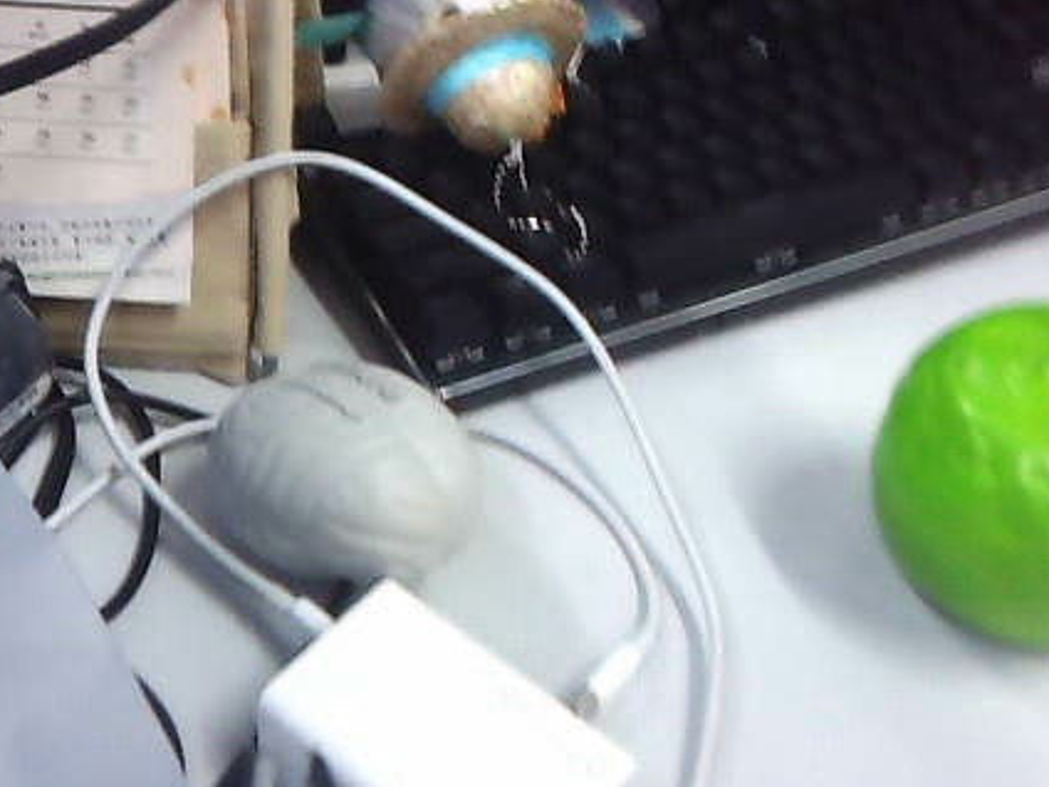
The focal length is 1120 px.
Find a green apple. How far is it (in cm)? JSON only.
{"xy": [1020, 434], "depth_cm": 25.5}
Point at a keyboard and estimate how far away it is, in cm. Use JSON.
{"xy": [810, 132], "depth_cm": 41.0}
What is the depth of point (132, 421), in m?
0.342
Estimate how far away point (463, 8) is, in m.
0.365
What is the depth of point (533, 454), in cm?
33.4
